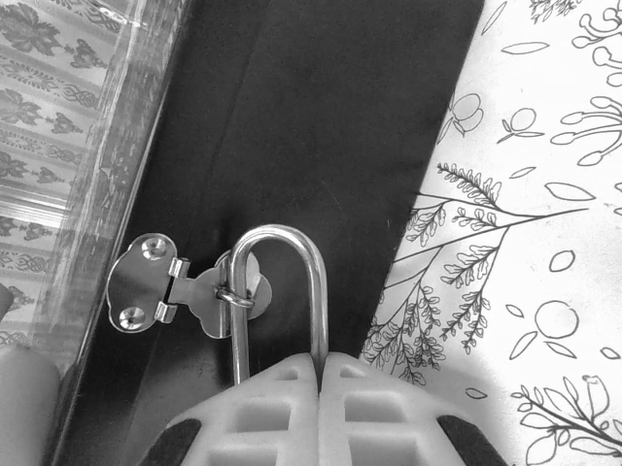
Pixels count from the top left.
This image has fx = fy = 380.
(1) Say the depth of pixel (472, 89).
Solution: 12.1 centimetres.
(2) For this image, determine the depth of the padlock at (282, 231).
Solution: 8.7 centimetres.
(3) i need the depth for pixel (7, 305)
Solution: 14.4 centimetres.
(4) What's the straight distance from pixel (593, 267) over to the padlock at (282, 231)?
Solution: 7.0 centimetres.
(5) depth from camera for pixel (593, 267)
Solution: 8.4 centimetres.
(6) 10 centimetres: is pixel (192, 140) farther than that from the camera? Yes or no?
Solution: No.
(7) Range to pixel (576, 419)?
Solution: 8.0 centimetres.
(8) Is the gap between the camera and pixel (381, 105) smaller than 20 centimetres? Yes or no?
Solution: Yes.
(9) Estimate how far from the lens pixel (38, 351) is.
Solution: 9.5 centimetres.
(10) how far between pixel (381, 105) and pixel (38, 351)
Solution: 11.4 centimetres.
